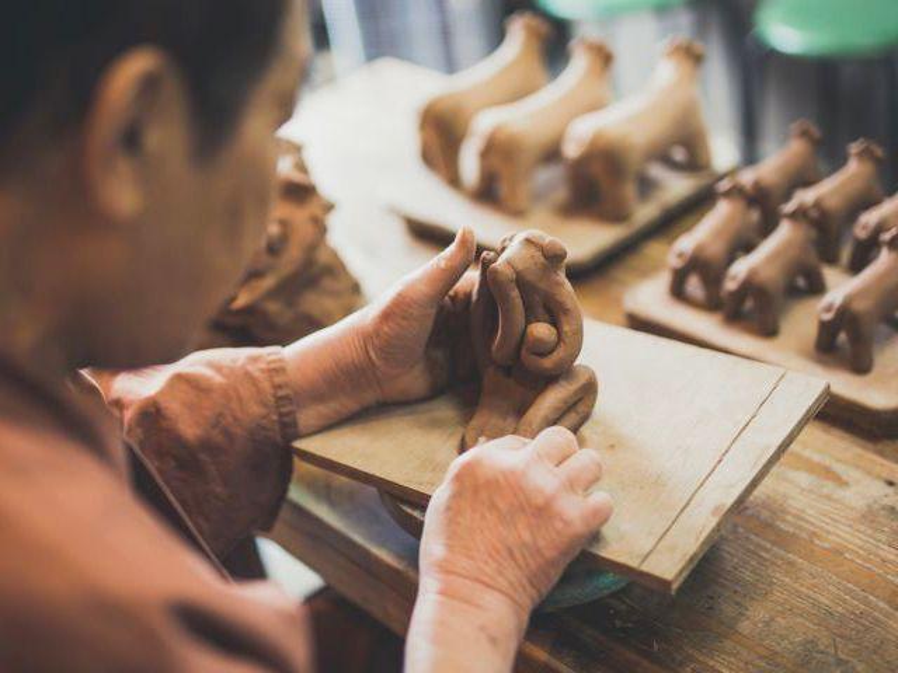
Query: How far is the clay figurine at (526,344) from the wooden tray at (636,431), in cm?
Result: They're about 10.2cm apart.
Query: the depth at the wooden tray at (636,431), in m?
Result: Approximately 1.109m.
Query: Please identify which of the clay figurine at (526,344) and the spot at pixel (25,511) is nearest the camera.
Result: Going with the spot at pixel (25,511).
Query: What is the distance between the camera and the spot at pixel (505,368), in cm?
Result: Estimated at 112.6cm.
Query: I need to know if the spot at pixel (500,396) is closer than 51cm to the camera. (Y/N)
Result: N
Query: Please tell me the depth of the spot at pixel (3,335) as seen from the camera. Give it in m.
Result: 0.773m or so.
